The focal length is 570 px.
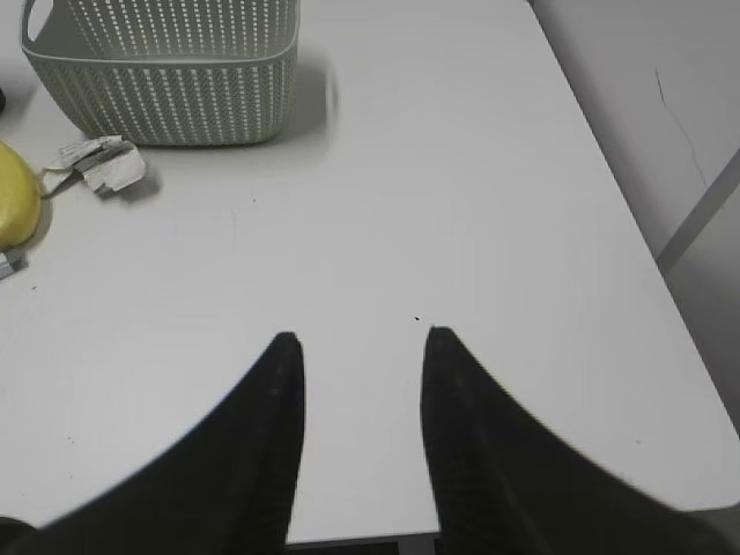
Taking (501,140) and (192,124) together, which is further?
(501,140)

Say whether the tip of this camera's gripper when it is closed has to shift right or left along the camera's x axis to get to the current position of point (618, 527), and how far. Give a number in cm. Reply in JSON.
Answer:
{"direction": "right", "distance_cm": 2.6}

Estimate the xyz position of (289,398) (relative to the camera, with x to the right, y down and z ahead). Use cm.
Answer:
(-1.4, 2.4, 9.8)

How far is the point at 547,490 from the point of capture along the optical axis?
66 millimetres

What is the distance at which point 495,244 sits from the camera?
1.460 ft

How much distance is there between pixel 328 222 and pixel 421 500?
21.5 centimetres

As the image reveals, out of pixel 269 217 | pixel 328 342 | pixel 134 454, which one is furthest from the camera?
pixel 269 217

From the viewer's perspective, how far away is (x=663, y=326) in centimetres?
40.8

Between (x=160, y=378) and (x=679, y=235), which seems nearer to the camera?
(x=160, y=378)

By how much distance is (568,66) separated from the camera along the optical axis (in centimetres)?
62.8

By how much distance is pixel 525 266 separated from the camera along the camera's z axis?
17.06 inches

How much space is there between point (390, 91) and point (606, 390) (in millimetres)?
334

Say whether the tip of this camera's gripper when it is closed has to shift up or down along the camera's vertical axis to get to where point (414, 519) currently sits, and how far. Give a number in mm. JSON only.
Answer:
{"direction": "down", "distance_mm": 123}

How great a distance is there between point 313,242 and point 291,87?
14.0cm

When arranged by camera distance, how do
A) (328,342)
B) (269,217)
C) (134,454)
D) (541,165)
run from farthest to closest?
(541,165)
(269,217)
(328,342)
(134,454)

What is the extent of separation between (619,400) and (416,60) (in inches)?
15.08

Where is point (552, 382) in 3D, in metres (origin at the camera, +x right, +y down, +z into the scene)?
(0.119, 0.083, 0.377)

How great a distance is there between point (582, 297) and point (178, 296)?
29.1 cm

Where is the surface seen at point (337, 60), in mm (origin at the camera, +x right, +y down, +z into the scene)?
(-36, -200, 580)

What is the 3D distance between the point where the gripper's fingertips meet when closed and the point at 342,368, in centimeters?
25.9

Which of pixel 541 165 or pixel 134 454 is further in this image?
pixel 541 165

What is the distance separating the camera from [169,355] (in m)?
0.374

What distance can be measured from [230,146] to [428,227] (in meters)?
0.189

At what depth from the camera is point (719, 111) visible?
1.391 feet

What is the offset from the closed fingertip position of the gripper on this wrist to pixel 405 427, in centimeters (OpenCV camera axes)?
(2.2, 8.1, 23.2)

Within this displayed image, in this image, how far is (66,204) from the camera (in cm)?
44.7

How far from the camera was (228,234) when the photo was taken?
437mm
